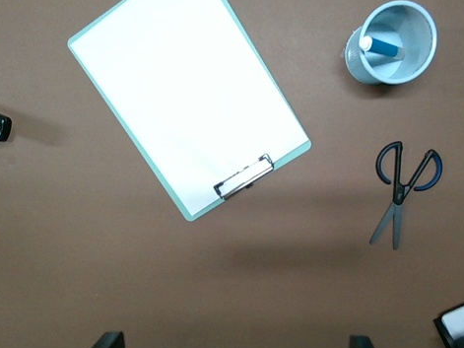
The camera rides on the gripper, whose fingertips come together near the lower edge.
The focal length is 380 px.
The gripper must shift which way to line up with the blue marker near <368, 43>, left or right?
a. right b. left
a
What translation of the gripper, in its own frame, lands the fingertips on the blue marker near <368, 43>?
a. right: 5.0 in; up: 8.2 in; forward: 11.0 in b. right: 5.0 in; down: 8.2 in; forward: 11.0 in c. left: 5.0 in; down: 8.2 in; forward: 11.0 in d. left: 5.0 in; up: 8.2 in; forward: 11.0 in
a
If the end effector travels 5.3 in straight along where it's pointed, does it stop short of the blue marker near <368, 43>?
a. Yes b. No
a
